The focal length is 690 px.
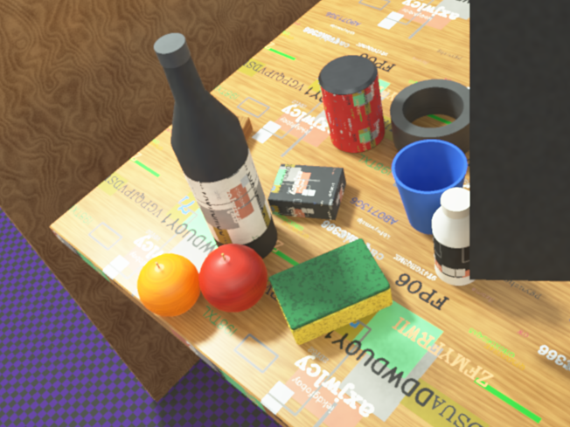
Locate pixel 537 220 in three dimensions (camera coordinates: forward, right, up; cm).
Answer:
(58.5, 21.2, -0.6)

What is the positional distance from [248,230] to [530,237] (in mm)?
315

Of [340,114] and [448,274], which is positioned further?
[340,114]

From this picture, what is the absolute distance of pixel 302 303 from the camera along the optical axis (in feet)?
2.42

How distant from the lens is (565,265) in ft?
2.06

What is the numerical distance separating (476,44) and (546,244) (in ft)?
0.75

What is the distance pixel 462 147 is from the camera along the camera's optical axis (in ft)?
2.83

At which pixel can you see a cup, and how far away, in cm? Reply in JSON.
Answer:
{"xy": [427, 175], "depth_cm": 81.4}

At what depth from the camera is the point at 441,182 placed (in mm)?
815

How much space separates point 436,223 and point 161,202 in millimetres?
393

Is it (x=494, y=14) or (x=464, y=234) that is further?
(x=464, y=234)

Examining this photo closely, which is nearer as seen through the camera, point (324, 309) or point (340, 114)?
point (324, 309)

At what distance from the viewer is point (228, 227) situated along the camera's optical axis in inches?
30.65

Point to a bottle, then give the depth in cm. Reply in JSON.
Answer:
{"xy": [452, 237], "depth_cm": 69.6}

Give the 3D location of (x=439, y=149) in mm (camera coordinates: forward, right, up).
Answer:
(785, 175, 72)

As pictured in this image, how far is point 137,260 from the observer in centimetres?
87.3

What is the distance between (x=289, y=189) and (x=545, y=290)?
1.039 ft

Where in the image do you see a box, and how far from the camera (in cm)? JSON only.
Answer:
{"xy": [307, 191], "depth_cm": 84.8}

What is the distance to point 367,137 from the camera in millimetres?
891

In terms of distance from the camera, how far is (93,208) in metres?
0.95
